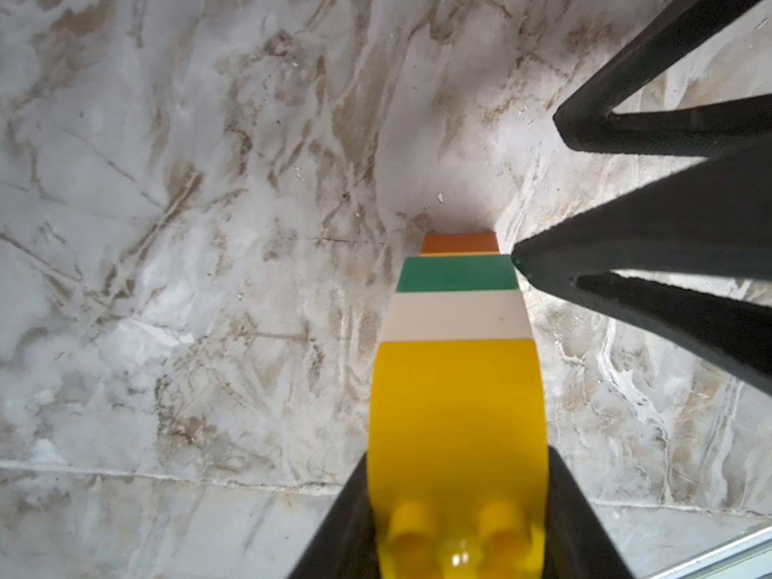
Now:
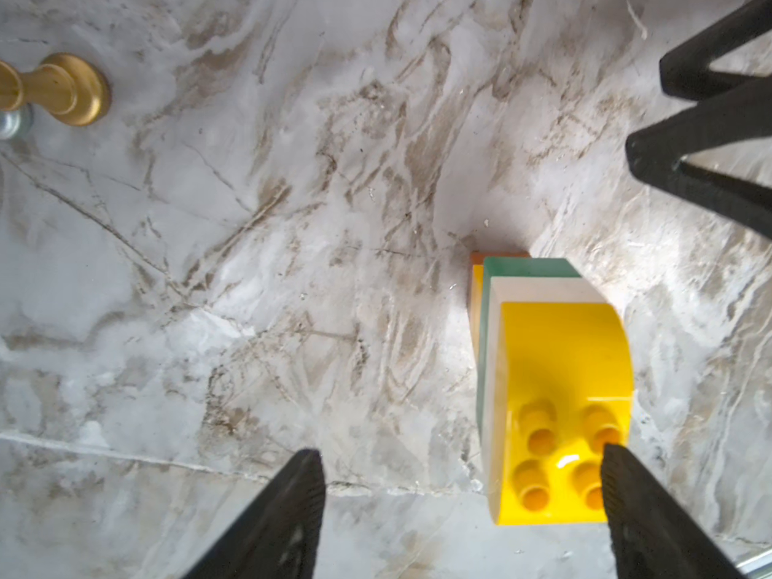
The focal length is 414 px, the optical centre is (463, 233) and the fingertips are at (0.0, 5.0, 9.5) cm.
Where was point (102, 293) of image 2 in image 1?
[17, 309]
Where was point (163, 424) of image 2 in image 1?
[117, 437]
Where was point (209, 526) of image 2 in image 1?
[187, 530]
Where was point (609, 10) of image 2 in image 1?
out of view
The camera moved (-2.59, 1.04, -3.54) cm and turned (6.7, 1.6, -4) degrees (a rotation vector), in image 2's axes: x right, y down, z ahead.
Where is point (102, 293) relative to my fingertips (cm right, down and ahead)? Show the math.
Same point in image 1: (17, 309)
Lens distortion: small
With the camera's turn undone = (17, 309) rotated by (-6.7, -1.6, 4) degrees = (-27, 330)
Shift in x = -27 - 102 = -129 px
Pixels from centre = -27 - 463 = -490 px
Depth = (focal length × move right - pixels from centre × move ahead) / shift = (414 × (-2.59) - (-490) × (-3.54)) / (-129) = (-1072.26 - 1734.6) / (-129) = -2806.86 / (-129) = 21.8 cm
Right of the camera ≈ -19.0 cm
Down from the camera ≈ 2.9 cm
From the fingertips = (right, down, depth) - fingertips = (-19.0, 2.9, 21.8) - (0.0, 5.0, 9.5) = (-19.0, -2.1, 12.3) cm
Would closing now pinch that exact spot? no
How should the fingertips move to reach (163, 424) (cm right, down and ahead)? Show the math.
Same point in image 1: (117, 437)
Lens distortion: small
With the camera's turn undone = (117, 437) rotated by (-6.7, -1.6, 4) degrees = (56, 479)
Shift in x = 56 - 163 = -107 px
Pixels from centre = 56 - 463 = -407 px
Depth = (focal length × move right - pixels from centre × move ahead) / shift = (414 × (-2.59) - (-407) × (-3.54)) / (-107) = (-1072.26 - 1440.78) / (-107) = -2513.04 / (-107) = 23.5 cm
Right of the camera ≈ -17.0 cm
Down from the camera ≈ 10.1 cm
From the fingertips = (right, down, depth) - fingertips = (-17.0, 10.1, 23.5) - (0.0, 5.0, 9.5) = (-17.0, 5.1, 14.0) cm
Would closing now pinch that exact spot? no
